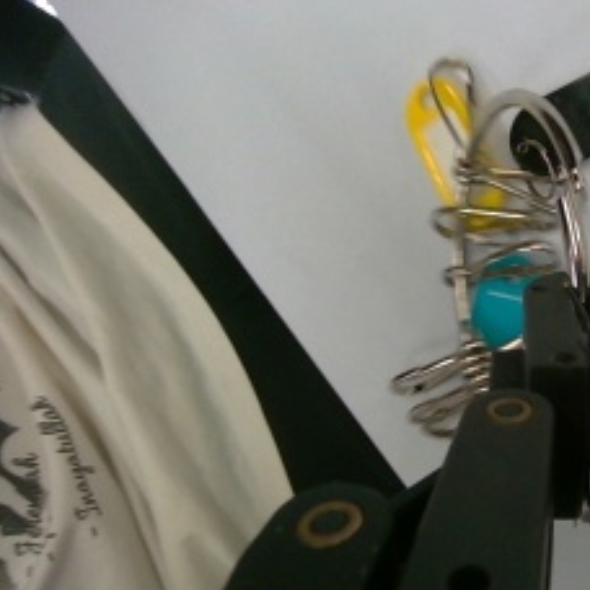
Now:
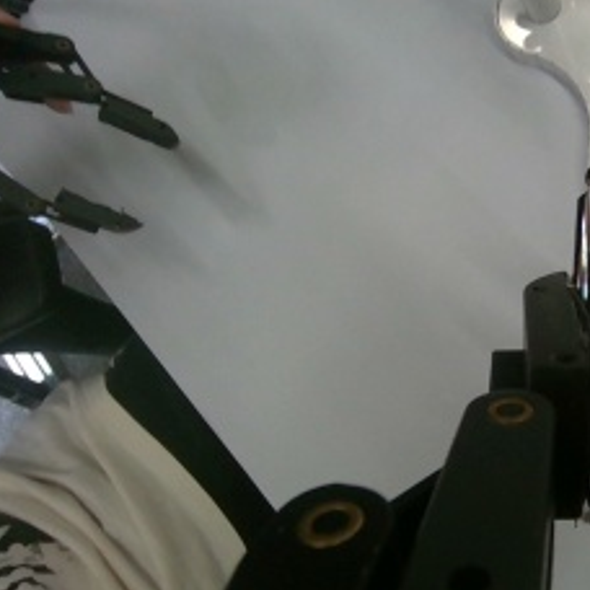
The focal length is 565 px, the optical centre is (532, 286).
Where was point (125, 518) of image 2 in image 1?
[55, 271]
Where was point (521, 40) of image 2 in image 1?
out of view
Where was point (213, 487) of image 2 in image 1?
[176, 243]
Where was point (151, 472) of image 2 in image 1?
[93, 216]
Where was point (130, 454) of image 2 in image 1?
[65, 190]
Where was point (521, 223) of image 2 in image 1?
out of view
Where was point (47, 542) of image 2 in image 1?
out of view
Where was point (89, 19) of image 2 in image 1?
out of view
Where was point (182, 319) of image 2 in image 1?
out of view
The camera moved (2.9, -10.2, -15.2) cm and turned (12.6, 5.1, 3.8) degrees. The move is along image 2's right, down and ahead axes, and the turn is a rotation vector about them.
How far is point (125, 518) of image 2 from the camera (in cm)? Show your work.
In image 1: (55, 271)
Lens distortion: small
Without the rotation = (55, 271) rotated by (-12.6, -5.1, -3.8) degrees = (-49, 438)
Shift in x = -49 - 125 = -174 px
Pixels from centre = -49 - 532 = -581 px
Depth = (focal length * move right - pixels from centre * move ahead) / shift = (565 * 2.9 - (-581) * (-15.2)) / (-174) = (1638.5 - 8831.2) / (-174) = -7192.7 / (-174) = 41.3 cm
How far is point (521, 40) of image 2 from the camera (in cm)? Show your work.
In image 1: out of view, so can't triangulate
Depth ~ 31.9 cm
